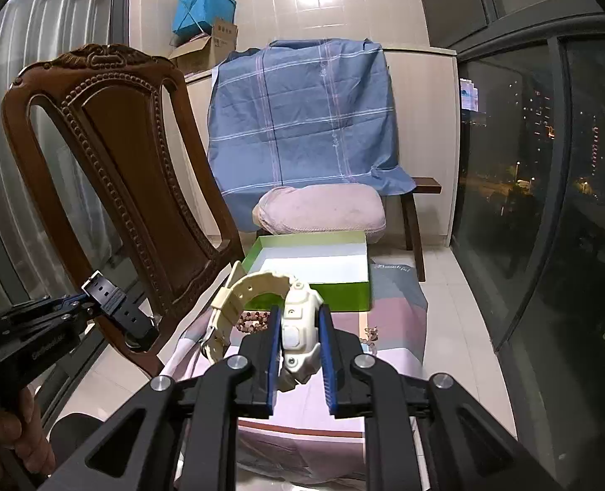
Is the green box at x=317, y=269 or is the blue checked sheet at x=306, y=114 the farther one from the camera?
Looks like the blue checked sheet.
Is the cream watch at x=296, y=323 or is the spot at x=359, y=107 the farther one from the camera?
Looks like the spot at x=359, y=107.
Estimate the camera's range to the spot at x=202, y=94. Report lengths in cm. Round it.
The spot at x=202, y=94 sits about 121 centimeters away.
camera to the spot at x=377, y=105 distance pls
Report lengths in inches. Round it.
41 inches.
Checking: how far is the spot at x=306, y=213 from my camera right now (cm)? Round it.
Maybe 74 centimeters.
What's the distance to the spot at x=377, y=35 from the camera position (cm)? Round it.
Roughly 117 centimeters.
